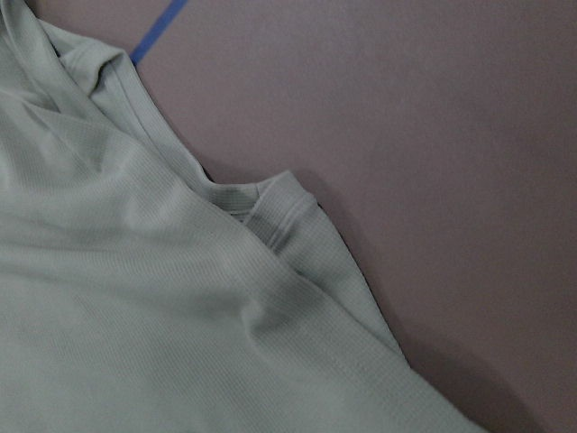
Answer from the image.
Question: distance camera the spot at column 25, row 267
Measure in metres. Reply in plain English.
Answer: The spot at column 25, row 267 is at a depth of 0.288 metres.

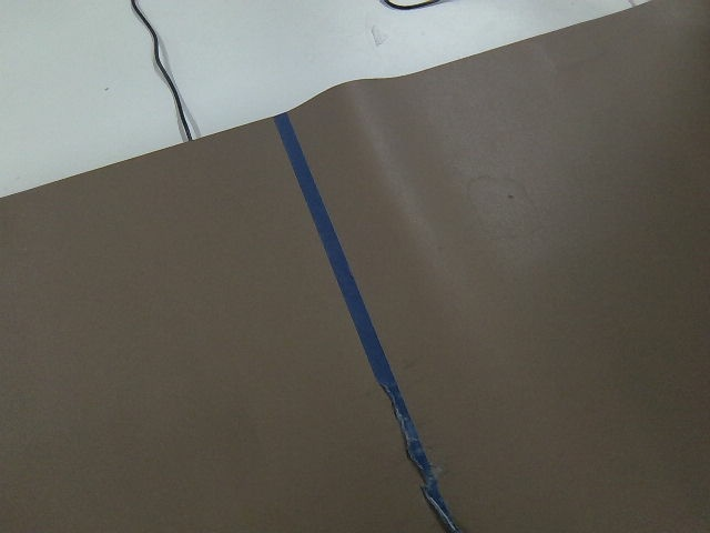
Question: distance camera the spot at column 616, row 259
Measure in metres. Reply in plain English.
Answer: The spot at column 616, row 259 is at a depth of 0.323 metres.

